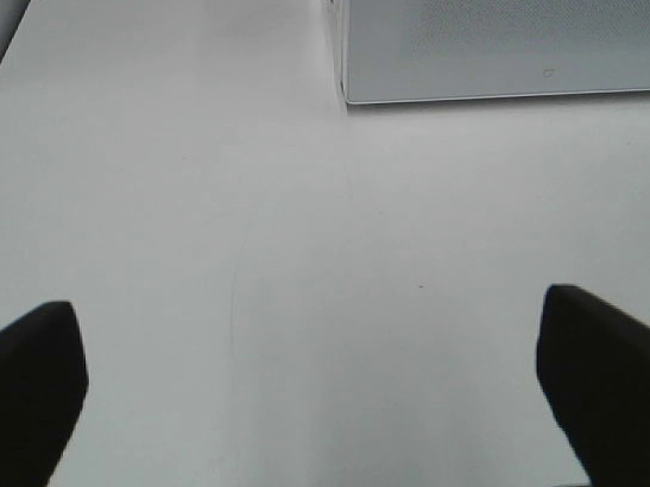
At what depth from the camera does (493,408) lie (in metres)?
0.376

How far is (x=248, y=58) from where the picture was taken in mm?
591

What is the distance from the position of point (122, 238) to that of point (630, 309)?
374mm

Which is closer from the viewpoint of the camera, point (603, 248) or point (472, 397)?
point (472, 397)

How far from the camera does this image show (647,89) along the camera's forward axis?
53.2 centimetres

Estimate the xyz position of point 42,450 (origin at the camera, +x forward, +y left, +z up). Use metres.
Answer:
(0.106, 0.050, -0.037)

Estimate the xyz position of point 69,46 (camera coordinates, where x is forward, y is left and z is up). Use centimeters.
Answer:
(60.6, 26.8, 20.7)

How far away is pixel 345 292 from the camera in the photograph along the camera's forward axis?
425 mm

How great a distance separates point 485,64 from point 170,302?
325mm

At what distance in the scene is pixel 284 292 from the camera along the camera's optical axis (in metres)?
0.425

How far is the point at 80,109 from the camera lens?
54.6 cm

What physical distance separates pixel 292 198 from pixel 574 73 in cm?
27.0

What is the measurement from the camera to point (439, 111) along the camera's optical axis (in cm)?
54.1

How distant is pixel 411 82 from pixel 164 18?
0.304 meters

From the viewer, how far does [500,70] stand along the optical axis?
0.507 meters

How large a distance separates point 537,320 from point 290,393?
0.579 ft

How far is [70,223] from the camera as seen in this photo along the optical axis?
464 mm

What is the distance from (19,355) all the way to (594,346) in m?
0.097

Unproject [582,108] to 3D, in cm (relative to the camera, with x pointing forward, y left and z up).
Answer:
(54.0, -23.5, 12.4)

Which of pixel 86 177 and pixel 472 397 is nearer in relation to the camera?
pixel 472 397

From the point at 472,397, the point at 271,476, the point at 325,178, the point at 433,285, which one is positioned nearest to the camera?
the point at 271,476

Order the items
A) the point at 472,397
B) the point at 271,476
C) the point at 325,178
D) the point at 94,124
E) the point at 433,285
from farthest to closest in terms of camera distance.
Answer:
the point at 94,124 → the point at 325,178 → the point at 433,285 → the point at 472,397 → the point at 271,476

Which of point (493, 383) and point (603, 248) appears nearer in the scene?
point (493, 383)
